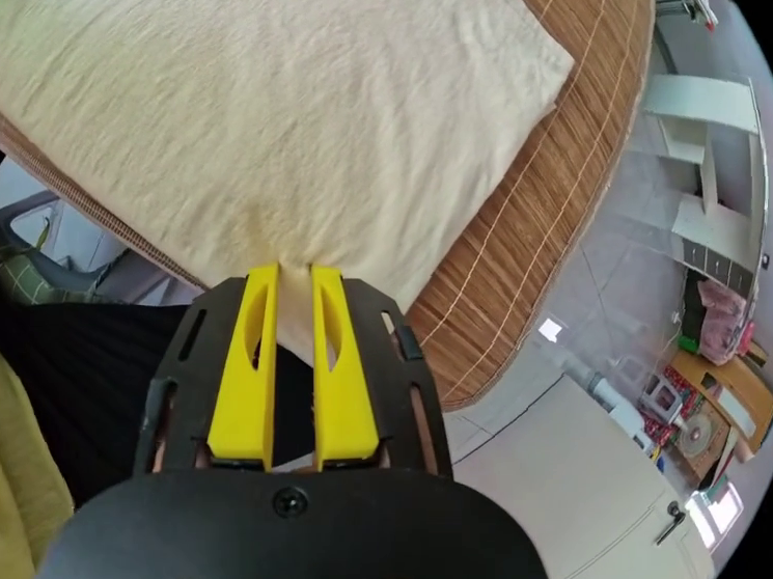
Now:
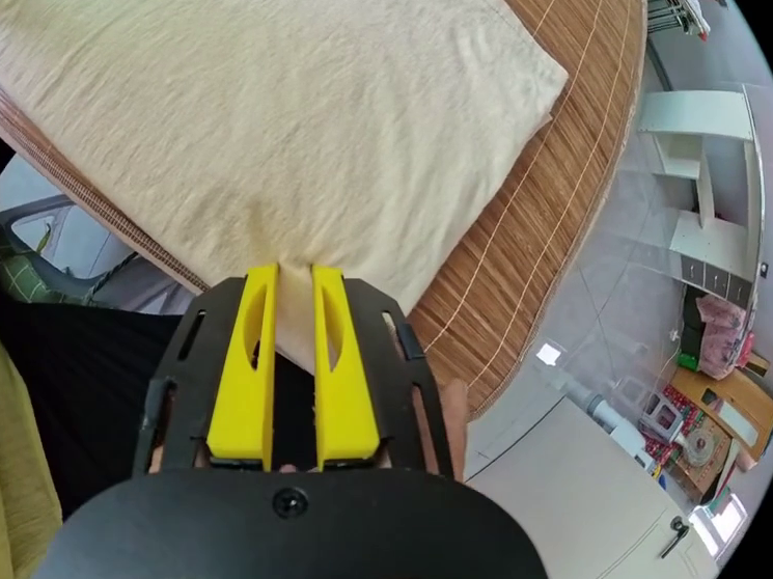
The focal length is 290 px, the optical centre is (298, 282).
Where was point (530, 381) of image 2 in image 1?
[531, 357]
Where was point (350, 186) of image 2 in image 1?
[348, 184]
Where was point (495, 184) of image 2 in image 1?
[496, 176]
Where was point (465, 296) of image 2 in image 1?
[463, 288]
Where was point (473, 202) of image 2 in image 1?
[474, 196]
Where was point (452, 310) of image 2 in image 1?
[450, 302]
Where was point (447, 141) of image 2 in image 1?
[448, 133]
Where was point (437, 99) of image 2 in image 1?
[438, 88]
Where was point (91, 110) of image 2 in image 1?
[80, 115]
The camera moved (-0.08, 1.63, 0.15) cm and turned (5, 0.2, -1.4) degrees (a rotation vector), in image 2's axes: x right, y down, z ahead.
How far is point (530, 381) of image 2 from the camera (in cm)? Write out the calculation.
Match in image 1: (531, 357)
Lens distortion: too large to triangulate
Estimated depth ~ 114.8 cm
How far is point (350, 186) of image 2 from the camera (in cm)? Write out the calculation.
Match in image 1: (348, 184)
Lens distortion: small
Without the rotation = (348, 184) rotated by (-5, -0.2, 1.4) degrees = (348, 213)
Parallax in y = 213 - 186 = 27 px
Pixels from centre = 213 - 282 = -69 px
Depth = (focal length * move down - pixels from centre * move ahead) / parallax = (290 * 1.63 - (-69) * 0.15) / 27 = (472.7 - (-10.35)) / 27 = 483.05 / 27 = 17.9 cm
